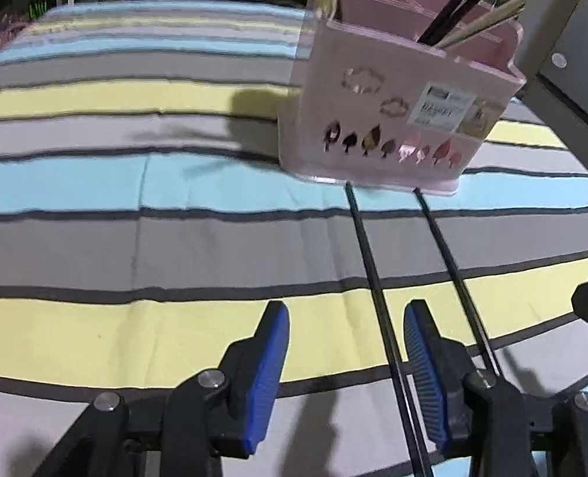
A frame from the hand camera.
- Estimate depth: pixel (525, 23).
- 2.090 meters.
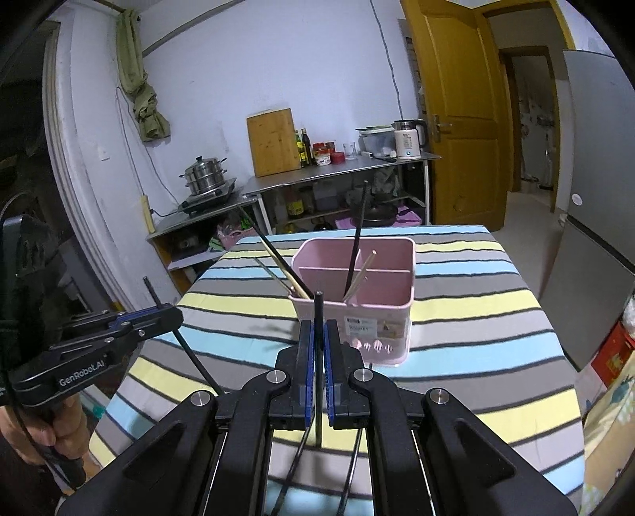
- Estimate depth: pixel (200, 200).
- 1.242 meters.
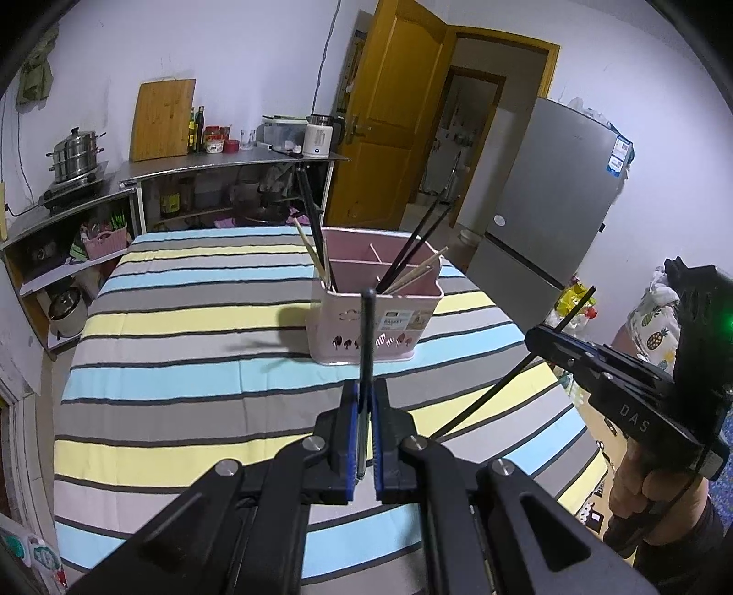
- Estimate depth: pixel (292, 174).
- 1.551 meters.
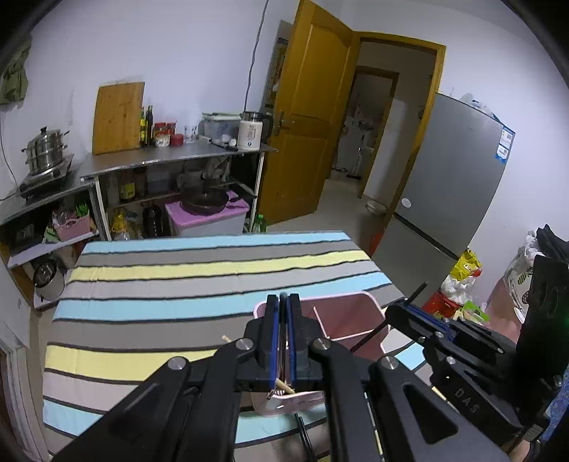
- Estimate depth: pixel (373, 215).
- 2.636 meters.
